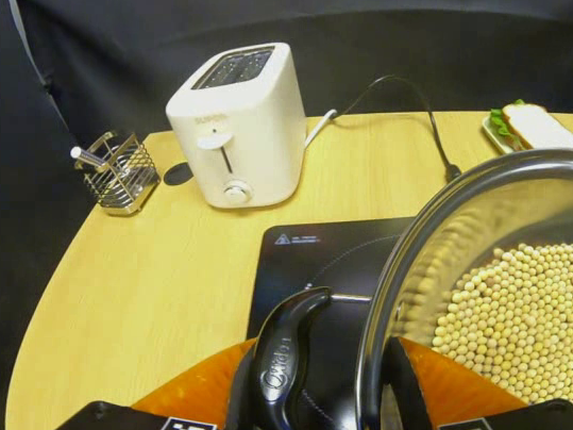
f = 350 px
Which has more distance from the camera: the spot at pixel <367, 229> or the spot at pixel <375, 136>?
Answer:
The spot at pixel <375, 136>
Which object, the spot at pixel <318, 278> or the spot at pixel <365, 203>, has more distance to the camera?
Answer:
The spot at pixel <365, 203>
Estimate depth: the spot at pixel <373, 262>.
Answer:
Around 26.5 centimetres
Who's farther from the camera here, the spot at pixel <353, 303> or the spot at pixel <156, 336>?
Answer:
The spot at pixel <156, 336>
